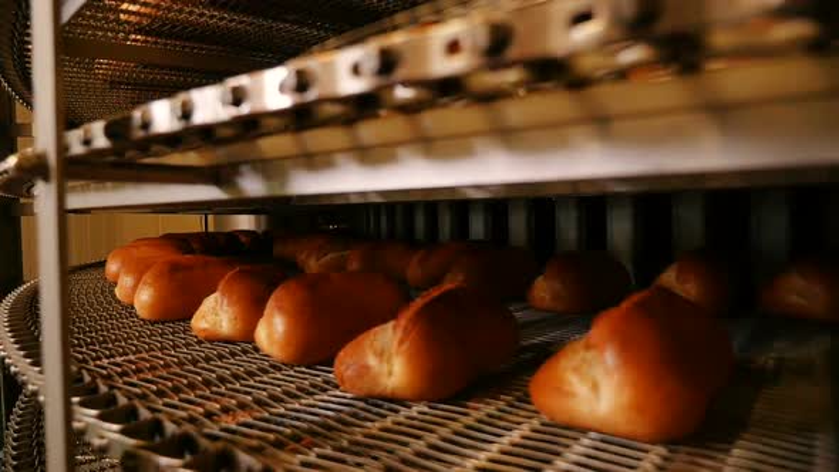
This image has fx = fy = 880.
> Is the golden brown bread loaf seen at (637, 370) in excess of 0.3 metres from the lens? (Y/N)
Y
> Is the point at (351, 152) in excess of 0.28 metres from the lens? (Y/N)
Y
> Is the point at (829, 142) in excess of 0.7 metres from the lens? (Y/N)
N
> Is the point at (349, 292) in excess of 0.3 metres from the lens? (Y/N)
Y
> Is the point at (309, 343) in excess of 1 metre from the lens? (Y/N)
N
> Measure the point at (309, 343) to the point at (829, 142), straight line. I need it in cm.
43.5
